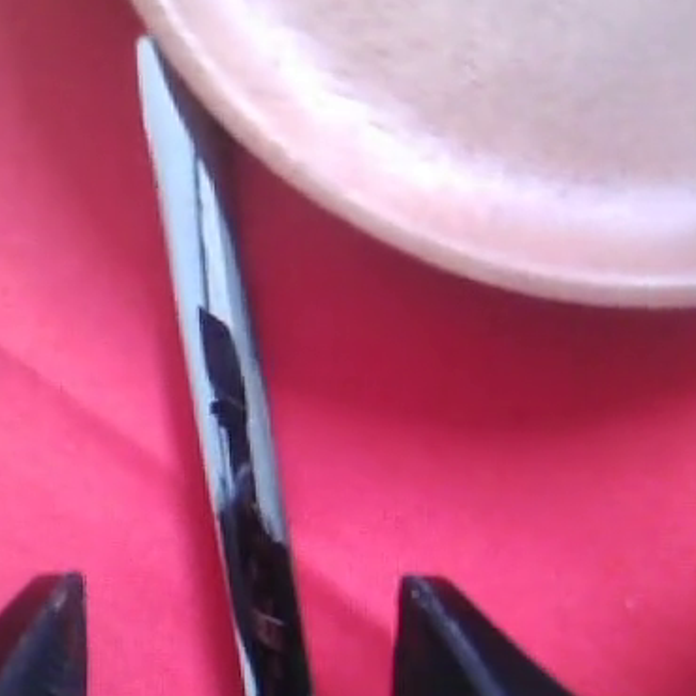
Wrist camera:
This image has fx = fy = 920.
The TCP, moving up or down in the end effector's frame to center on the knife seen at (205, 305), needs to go 4 centimetres up.
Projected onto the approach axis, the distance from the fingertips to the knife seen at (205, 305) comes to 2 centimetres.
